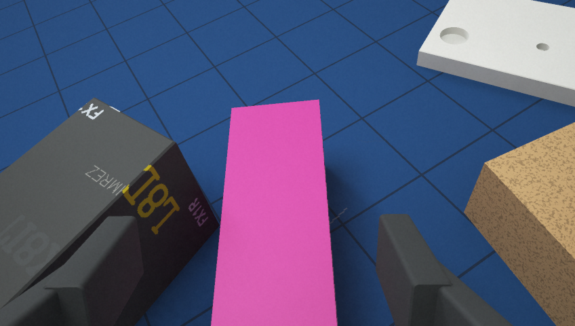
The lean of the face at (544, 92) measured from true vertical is 0°.
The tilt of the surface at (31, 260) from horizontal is 0°.
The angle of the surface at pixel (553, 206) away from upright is 90°.
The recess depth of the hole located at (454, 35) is 6 mm.
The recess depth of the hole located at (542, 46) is 5 mm.
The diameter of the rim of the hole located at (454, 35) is 19 mm.
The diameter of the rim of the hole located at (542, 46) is 7 mm.
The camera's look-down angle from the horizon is 53°.
